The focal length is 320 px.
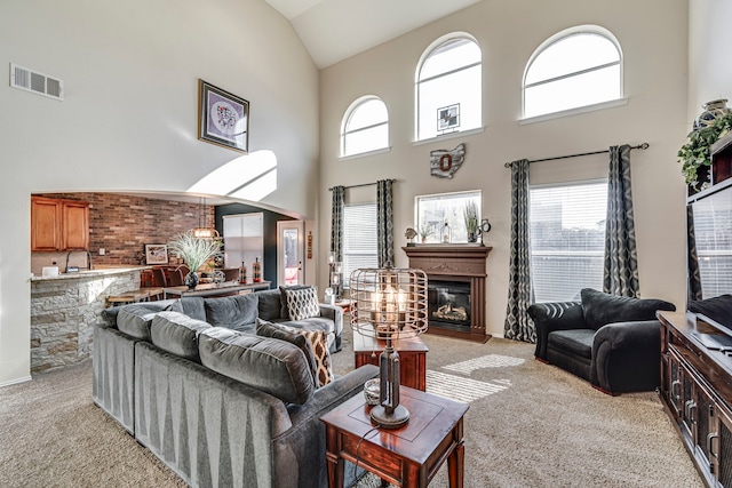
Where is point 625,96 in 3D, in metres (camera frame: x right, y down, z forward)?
(3.21, -1.83, 3.97)

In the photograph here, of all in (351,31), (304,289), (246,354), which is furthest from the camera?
(351,31)

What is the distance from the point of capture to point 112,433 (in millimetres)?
2289

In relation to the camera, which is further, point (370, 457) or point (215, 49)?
point (215, 49)

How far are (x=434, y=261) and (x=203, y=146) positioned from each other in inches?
156

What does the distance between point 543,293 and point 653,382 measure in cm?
171

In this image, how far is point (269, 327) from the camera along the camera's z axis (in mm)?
1931

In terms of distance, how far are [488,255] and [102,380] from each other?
4.65m

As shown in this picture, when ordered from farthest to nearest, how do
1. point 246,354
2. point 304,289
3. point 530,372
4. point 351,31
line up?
point 351,31
point 304,289
point 530,372
point 246,354

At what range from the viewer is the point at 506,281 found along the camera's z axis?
470cm

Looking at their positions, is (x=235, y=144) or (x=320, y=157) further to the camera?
(x=320, y=157)

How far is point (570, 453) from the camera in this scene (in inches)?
82.2

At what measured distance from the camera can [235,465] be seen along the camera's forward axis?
1.45m

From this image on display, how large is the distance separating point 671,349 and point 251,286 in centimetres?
509

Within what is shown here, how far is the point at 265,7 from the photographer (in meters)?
5.73

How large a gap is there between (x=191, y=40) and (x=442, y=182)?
4.32m

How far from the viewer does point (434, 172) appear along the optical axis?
5.32 metres

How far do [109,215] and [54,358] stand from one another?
16.6 feet

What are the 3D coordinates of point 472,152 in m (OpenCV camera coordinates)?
(1.66, -1.42, 4.98)

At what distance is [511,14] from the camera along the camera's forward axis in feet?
15.3

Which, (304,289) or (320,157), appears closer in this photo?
(304,289)

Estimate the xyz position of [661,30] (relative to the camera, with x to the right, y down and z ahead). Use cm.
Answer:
(349, -252, 378)

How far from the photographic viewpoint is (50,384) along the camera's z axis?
3152mm
